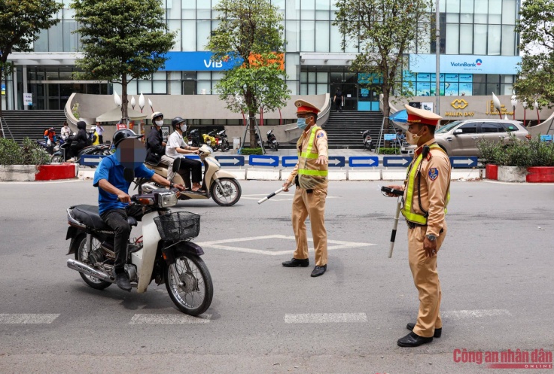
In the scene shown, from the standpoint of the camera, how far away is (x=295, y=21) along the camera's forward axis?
49242mm

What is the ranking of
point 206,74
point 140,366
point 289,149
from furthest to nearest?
point 206,74
point 289,149
point 140,366

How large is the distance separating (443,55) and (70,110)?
29.2m

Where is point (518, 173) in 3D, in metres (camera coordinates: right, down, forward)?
(6.59, -0.37, 17.17)

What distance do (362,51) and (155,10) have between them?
18166 millimetres

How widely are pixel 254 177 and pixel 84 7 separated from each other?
20.8m

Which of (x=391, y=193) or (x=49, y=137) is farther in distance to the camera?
(x=49, y=137)

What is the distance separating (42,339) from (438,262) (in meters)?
4.65

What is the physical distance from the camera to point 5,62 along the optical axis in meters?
35.7

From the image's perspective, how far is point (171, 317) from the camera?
5.44 m

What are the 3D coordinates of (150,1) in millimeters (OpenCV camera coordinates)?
(-7195, -10547, 35744)

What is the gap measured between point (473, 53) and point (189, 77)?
2311cm

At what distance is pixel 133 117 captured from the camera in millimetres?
37654

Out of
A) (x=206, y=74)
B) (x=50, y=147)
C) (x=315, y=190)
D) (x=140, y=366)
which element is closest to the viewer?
(x=140, y=366)

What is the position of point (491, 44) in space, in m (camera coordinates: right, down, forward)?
(17.50, -11.69, 51.49)

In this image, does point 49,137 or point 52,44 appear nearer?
point 49,137

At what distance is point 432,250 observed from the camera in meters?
4.56

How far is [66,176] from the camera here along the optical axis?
18.0 m

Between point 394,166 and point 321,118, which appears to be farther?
point 321,118

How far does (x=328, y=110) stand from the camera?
42.4 metres

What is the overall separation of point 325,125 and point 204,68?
40.8 ft

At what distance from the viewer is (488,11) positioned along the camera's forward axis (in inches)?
2019

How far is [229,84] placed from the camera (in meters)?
32.6
